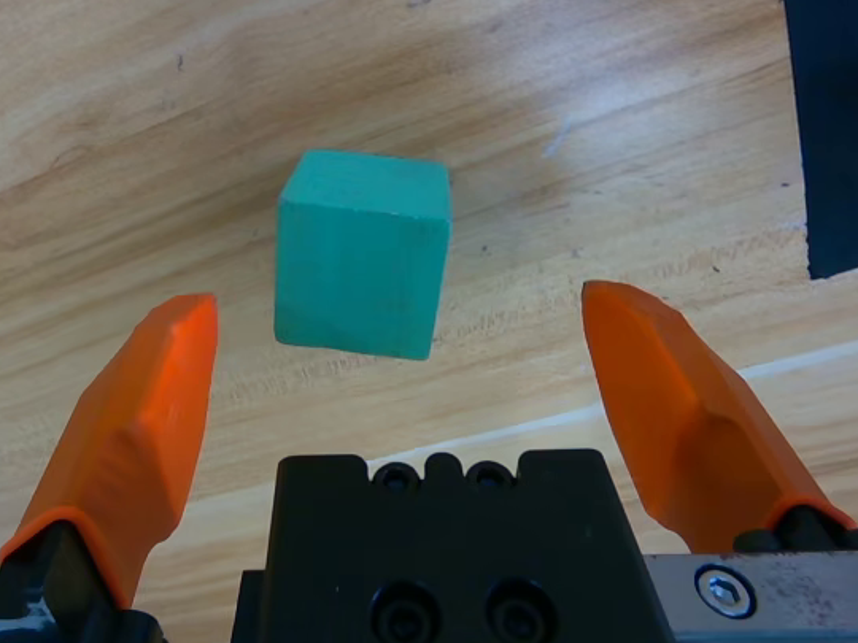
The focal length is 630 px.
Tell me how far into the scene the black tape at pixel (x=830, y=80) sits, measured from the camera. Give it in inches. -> 6.2 in
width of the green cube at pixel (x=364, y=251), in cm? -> 4.0 cm
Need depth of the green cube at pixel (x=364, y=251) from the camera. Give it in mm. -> 148 mm
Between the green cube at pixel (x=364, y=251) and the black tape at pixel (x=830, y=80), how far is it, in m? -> 0.128 m
